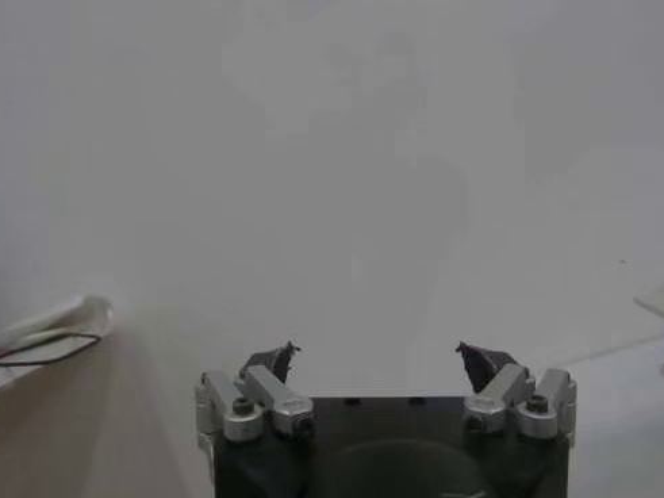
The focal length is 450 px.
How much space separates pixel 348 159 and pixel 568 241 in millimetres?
347

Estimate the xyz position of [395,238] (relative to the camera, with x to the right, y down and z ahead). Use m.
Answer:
(0.094, -0.015, 0.648)

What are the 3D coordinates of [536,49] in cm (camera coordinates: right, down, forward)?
(28.2, -27.5, 59.7)

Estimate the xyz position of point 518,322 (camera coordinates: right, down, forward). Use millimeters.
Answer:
(284, 112, 660)

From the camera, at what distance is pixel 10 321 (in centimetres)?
70.0

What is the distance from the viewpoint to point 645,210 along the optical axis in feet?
2.056

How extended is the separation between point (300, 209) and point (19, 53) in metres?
0.436

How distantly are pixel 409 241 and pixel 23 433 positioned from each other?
68.4cm

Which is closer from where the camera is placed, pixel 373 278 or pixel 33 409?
pixel 373 278

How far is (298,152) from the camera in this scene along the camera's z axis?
0.633 meters

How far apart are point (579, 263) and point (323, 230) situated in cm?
38.4

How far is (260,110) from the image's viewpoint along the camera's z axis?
0.625 metres

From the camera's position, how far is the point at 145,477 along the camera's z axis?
0.730 metres

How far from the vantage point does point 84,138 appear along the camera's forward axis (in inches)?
25.23

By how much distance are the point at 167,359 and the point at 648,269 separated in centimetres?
74.4

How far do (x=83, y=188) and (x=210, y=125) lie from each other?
207 millimetres

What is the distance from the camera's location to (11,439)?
2.402 ft

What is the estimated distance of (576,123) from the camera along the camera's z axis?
24.08 inches

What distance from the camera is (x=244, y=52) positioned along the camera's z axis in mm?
612

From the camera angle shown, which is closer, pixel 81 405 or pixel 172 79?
pixel 172 79

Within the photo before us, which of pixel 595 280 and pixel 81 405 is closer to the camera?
pixel 595 280
